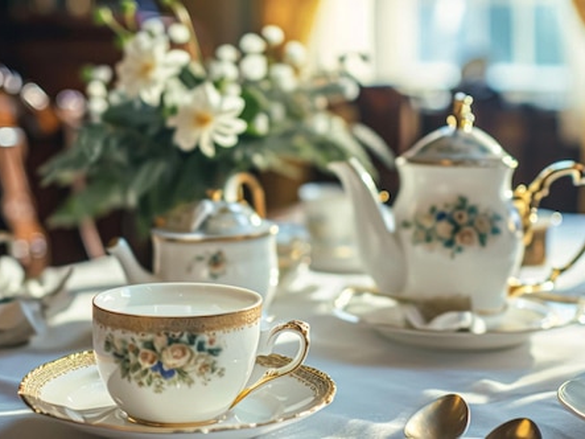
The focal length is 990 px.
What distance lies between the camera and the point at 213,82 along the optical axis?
4.17 feet

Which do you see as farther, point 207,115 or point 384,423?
point 207,115

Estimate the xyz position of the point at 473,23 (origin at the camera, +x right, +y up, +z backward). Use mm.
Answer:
(925, 1003, -5059)

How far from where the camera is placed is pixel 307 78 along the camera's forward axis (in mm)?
1430

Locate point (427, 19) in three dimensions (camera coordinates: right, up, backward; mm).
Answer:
(710, 1055, -5213)

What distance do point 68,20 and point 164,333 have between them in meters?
3.40

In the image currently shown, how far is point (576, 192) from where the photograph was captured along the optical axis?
4.39 m

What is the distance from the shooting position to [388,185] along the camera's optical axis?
3.16m

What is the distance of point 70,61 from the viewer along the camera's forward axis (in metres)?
3.88

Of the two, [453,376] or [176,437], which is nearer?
[176,437]

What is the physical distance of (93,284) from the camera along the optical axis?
129cm

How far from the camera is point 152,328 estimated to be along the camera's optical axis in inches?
26.7

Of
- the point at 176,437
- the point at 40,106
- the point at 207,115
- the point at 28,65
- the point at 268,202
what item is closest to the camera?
the point at 176,437

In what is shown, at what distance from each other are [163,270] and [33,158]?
245cm

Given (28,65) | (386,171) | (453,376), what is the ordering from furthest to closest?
1. (28,65)
2. (386,171)
3. (453,376)

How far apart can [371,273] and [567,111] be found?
12.4 feet

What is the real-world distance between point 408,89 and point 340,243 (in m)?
3.61

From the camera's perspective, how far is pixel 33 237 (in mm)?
2040

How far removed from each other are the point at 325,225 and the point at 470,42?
3.80 m

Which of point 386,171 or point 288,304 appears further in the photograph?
point 386,171

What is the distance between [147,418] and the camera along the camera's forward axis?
0.70 m

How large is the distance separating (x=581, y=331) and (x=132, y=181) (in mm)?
552

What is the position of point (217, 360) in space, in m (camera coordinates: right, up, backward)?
(-0.05, -0.10, -0.69)
